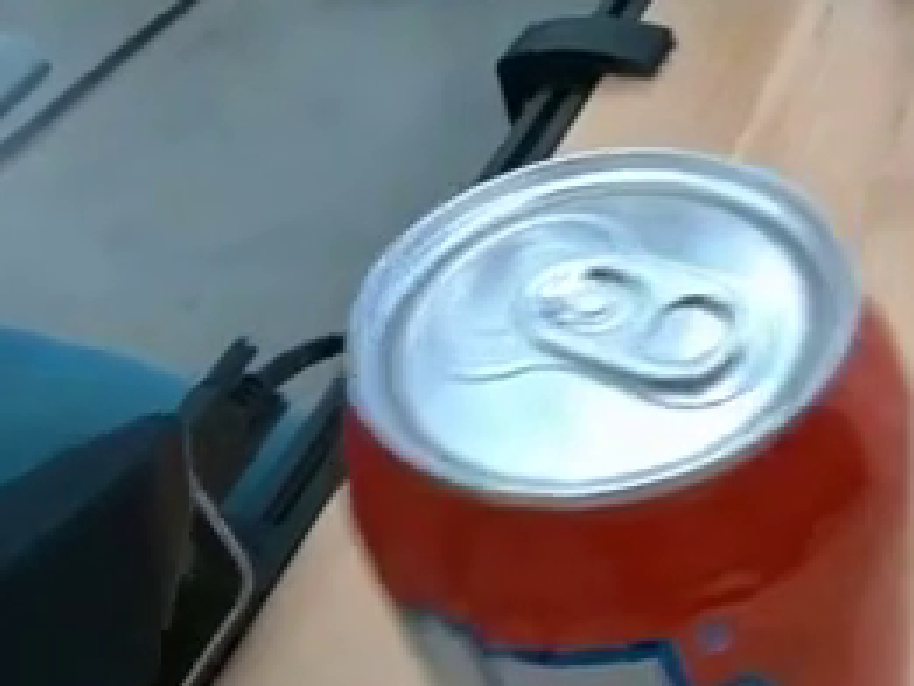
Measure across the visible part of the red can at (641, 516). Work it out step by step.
True span ≈ 5.7 cm
Opposite edges: (355, 516), (908, 516)
Span in the image = 908 − 355 = 553 px
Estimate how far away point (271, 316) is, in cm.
166.6
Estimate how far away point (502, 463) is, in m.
0.11
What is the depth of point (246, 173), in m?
2.01
